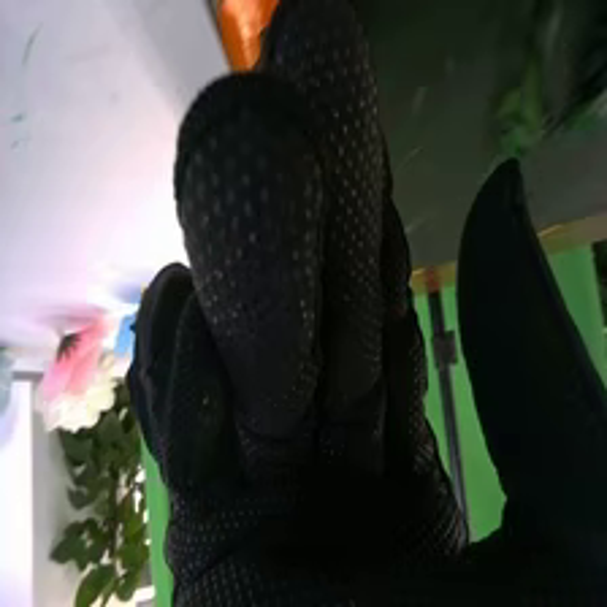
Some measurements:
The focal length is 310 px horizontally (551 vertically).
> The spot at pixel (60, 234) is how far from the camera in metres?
0.157 meters
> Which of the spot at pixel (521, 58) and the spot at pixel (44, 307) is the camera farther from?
the spot at pixel (44, 307)
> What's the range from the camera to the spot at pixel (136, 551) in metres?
2.702 meters
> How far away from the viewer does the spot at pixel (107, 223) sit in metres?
0.157 meters
